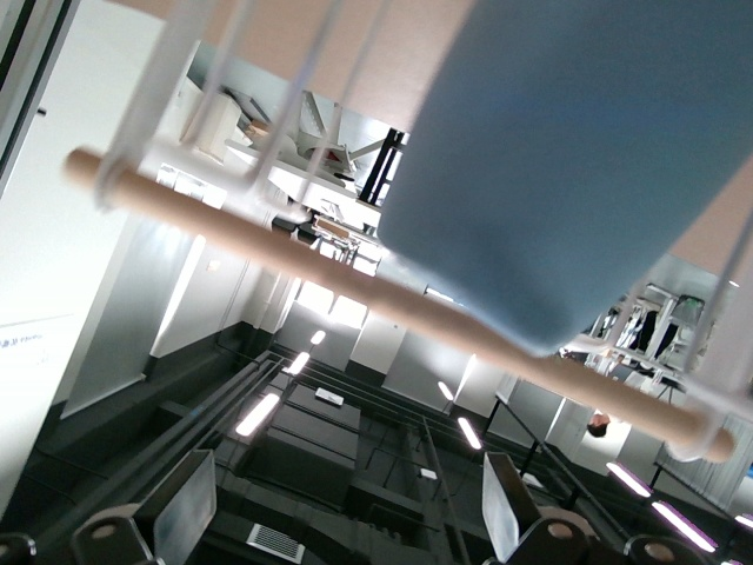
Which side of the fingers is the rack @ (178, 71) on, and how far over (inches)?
2.3 inches to the left.
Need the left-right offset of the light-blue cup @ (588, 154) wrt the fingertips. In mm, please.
60 millimeters to the right.
